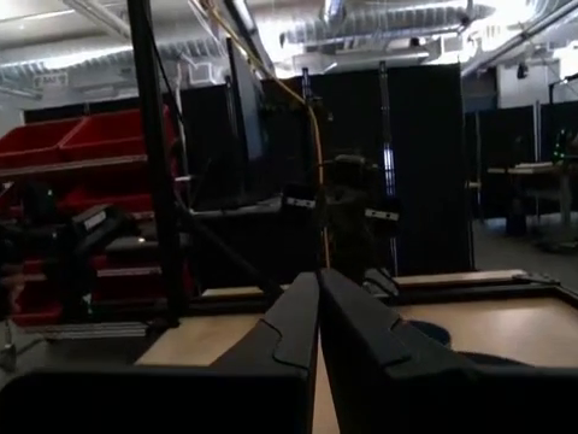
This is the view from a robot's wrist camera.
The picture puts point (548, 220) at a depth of 4.5 meters.
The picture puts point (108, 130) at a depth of 2.3 meters.
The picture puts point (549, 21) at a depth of 4.2 meters.
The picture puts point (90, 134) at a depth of 2.3 meters.
